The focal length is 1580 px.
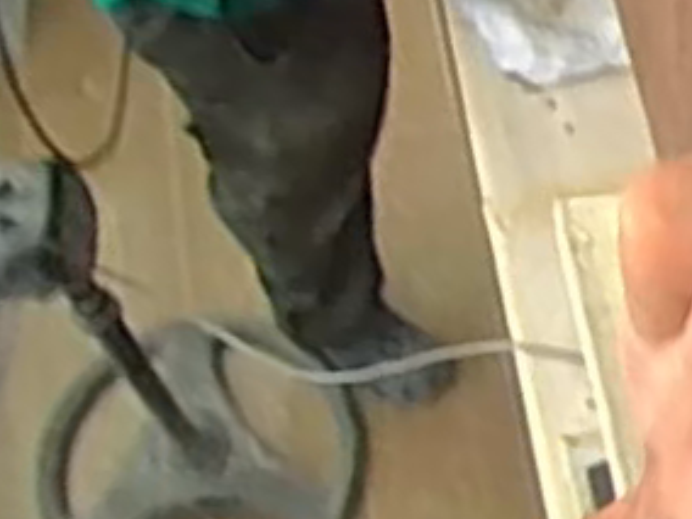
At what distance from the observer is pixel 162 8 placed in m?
1.273

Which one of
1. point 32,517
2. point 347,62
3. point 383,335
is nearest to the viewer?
point 347,62

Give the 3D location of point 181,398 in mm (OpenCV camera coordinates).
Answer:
(-186, 159, 1852)

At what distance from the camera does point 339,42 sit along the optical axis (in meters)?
1.364

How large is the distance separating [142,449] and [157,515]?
79 mm

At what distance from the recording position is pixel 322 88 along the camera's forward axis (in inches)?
55.12

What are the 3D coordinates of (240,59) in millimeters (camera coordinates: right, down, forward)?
(-86, -165, 1327)

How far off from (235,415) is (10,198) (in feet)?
2.406

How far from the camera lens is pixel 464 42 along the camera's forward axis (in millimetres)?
1353

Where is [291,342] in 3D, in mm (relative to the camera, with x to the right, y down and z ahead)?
(-64, 99, 1918)

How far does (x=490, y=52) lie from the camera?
1.334 m

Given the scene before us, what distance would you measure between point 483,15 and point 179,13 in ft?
0.829

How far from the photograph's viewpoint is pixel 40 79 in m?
2.273

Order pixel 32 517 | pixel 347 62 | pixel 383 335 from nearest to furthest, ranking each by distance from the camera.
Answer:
pixel 347 62 < pixel 32 517 < pixel 383 335

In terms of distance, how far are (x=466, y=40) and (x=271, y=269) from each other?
0.501 m

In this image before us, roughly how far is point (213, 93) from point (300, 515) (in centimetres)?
62.8

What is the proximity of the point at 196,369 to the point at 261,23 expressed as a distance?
0.701 meters

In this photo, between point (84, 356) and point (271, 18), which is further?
point (84, 356)

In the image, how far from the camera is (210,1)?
123.0 centimetres

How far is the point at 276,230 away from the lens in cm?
165.3

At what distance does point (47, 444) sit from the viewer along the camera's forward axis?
1.840 metres

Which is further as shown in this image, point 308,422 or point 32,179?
point 308,422
